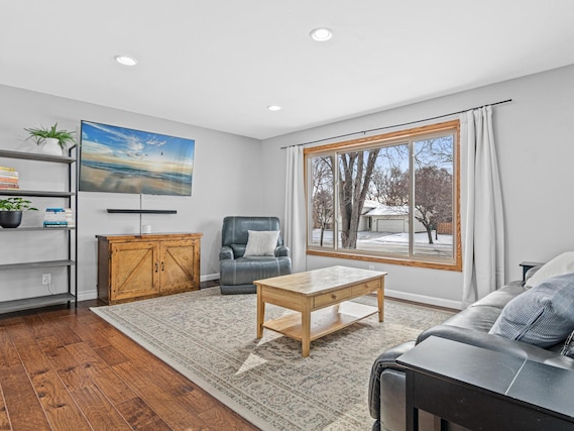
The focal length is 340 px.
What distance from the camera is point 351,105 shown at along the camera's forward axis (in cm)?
426

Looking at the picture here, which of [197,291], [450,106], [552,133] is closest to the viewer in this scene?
[552,133]

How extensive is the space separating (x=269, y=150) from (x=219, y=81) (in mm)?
2628

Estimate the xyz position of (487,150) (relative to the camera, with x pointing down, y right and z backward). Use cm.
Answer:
(-68, 211, -352)

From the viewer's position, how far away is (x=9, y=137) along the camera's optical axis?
3758 mm

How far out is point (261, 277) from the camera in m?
4.47

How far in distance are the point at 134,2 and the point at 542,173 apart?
12.3ft

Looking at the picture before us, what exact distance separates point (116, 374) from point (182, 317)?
1.21 meters

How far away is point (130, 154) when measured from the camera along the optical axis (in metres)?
4.61

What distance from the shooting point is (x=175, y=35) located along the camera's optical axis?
2641 millimetres

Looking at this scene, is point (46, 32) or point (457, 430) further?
point (46, 32)

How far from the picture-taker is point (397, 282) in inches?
171

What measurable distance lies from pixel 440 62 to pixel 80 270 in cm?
461

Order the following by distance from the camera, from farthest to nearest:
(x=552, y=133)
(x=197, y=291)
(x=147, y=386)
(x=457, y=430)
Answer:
(x=197, y=291) > (x=552, y=133) > (x=147, y=386) > (x=457, y=430)

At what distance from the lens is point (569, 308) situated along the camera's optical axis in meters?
1.29

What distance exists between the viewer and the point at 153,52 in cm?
292

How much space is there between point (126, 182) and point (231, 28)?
9.30 ft

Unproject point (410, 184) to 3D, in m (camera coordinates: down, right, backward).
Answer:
(-0.41, 1.60, -4.36)

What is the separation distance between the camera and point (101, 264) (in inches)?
166

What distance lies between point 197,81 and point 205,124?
68.3 inches

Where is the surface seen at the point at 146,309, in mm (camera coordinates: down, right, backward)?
(1041, -1554, -3790)

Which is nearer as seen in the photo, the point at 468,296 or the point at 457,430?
the point at 457,430

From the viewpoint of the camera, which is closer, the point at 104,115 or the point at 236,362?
the point at 236,362
